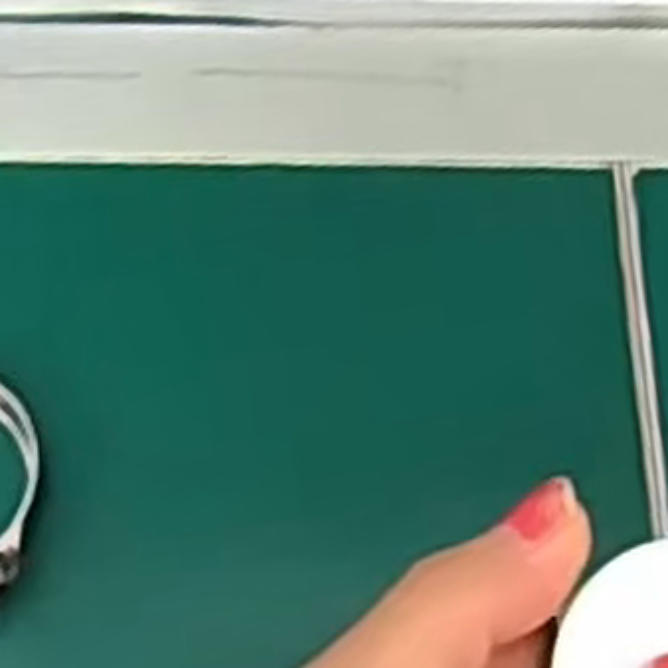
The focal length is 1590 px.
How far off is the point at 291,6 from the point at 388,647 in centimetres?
18.5

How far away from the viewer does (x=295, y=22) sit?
37.7cm

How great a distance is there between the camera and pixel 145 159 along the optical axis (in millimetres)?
362

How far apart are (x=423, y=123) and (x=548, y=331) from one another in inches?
2.29

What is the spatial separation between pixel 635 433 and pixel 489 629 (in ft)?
0.316

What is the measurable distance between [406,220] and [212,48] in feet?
0.208

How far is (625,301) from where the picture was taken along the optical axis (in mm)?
342

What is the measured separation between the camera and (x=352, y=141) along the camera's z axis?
365 mm

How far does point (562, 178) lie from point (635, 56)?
3.6cm

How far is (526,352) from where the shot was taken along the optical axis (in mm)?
343

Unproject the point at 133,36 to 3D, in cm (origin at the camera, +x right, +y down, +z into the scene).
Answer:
(-4.8, -7.1, 37.5)

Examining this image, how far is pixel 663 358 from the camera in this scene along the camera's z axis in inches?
13.20

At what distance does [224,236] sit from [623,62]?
10.1cm

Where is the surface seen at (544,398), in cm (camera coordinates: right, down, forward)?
(4.4, 1.3, 33.7)

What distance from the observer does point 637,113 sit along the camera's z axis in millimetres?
361

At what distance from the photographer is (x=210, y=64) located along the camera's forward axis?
0.372m

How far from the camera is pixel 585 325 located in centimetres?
34.2

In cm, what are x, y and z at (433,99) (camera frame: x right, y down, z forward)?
(2.3, -5.5, 36.8)
